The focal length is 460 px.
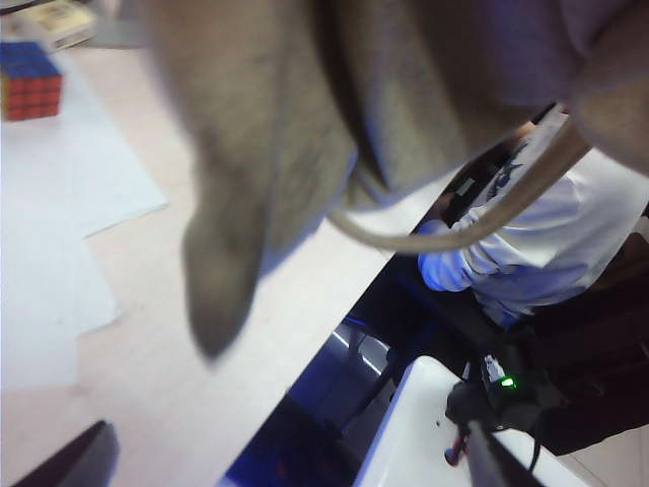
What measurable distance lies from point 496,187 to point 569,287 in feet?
0.786

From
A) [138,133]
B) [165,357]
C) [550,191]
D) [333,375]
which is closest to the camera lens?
[165,357]

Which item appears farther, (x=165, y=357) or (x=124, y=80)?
(x=124, y=80)

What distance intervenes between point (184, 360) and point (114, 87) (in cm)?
39.2

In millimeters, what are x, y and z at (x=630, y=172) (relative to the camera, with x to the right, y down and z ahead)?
(465, -113, 725)

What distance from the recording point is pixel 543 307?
3.203ft

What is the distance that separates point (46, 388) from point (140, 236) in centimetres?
17.9

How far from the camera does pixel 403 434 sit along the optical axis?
0.520m

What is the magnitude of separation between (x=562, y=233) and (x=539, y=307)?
10.22 inches

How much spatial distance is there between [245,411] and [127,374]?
11.4cm

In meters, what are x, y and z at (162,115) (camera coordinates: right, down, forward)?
(-0.232, -0.177, 0.630)

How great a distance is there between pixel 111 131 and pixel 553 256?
0.716m

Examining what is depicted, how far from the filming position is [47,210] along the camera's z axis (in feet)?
1.530

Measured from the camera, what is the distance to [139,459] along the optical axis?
14.92 inches

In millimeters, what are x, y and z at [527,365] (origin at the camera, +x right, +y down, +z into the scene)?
(202, 125, 479)

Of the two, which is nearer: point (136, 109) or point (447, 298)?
point (136, 109)

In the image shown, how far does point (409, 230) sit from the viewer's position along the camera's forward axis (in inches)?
29.87

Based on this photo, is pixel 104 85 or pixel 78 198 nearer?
pixel 78 198

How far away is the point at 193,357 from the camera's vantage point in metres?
0.451

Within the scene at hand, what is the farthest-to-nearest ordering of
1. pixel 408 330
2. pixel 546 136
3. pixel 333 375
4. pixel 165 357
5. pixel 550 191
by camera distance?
pixel 333 375
pixel 408 330
pixel 546 136
pixel 550 191
pixel 165 357

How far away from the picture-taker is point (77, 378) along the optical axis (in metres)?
0.392

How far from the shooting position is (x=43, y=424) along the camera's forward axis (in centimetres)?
36.1

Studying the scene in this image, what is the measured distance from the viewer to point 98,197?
506mm
